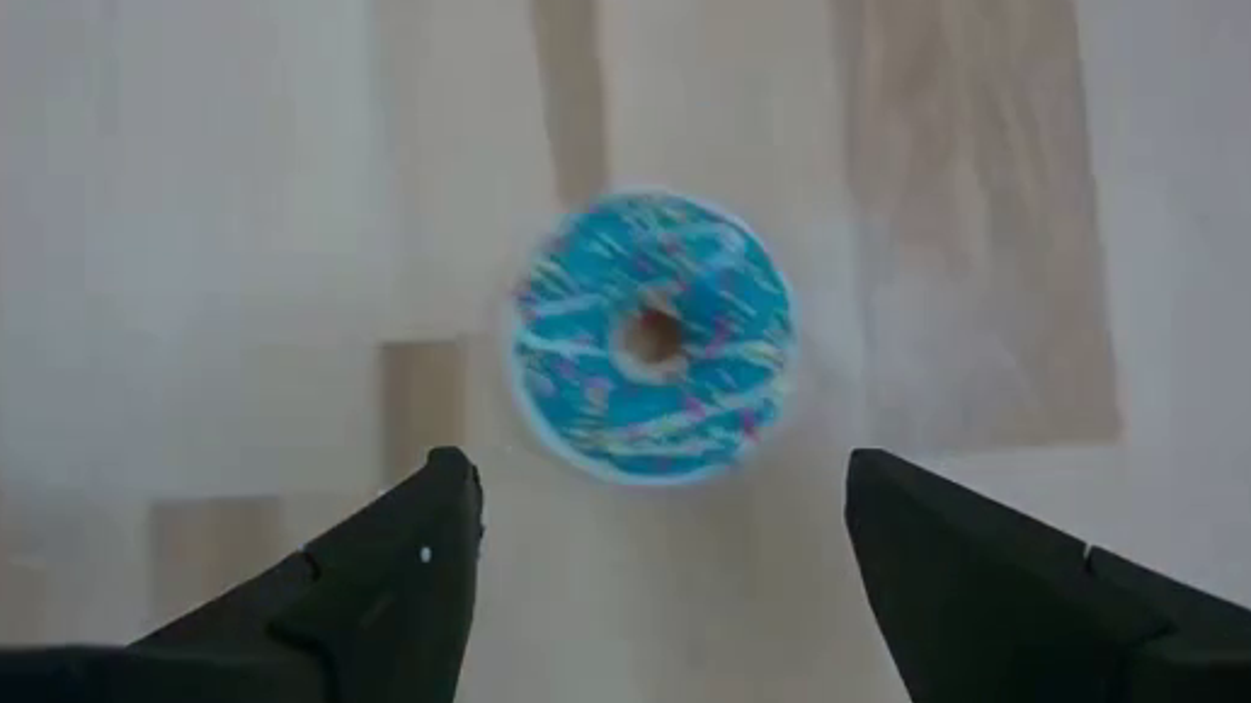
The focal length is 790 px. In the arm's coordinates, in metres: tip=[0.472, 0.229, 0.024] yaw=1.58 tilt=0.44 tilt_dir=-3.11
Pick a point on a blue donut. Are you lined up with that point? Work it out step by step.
Blue donut: pixel (646, 423)
Spot straight below the gripper: (660, 469)
Error right in the picture ≈ -0.002 m
Error up in the picture ≈ 0.008 m
Picture right, in the arm's axes = (cos(yaw), sin(yaw)) = (cos(1.58), sin(1.58)) = (-0.009, 1.000)
Picture up, in the arm's axes = (-sin(yaw), cos(yaw)) = (-1.000, -0.009)
Move = error right * picture right + error up * picture up = -0.002 * (-0.009, 1.000) + 0.008 * (-1.000, -0.009) = (-0.008, -0.002) m
Target = tip + move = (0.472, 0.229) + (-0.008, -0.002) = (0.464, 0.227) m
Distance to move = sqrt((-0.008)^2 + (-0.002)^2) = 0.008 m
Lined up (within 0.02 m)? 0.008 < 0.02, so yes
